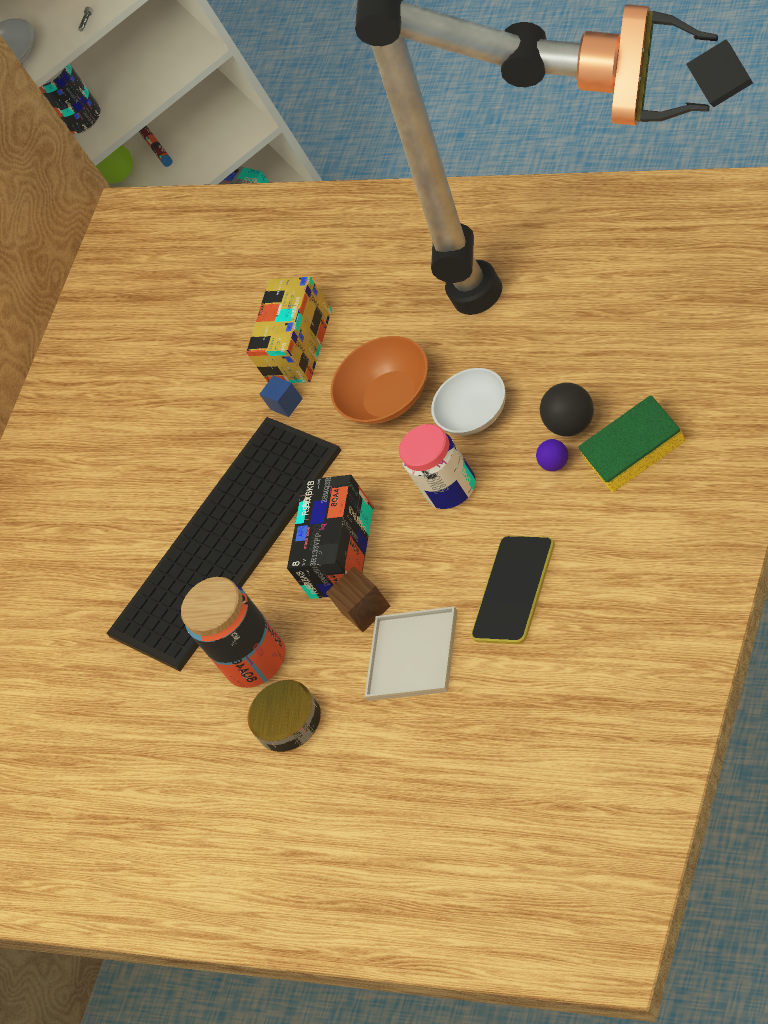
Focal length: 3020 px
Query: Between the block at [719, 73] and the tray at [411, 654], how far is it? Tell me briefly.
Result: Between the tray at [411, 654] and the block at [719, 73], the distance is 0.78 m.
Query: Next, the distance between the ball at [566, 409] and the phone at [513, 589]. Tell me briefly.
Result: distance from the ball at [566, 409] to the phone at [513, 589] is roughly 0.24 m
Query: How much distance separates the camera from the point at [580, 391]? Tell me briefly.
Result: The point at [580, 391] has a depth from the camera of 3.70 m.
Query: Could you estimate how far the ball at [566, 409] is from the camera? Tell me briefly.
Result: From where the picture was taken, the ball at [566, 409] is about 3.69 m away.
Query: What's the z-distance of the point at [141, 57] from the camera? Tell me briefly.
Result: Looking through the camera, the point at [141, 57] is about 4.62 m away.
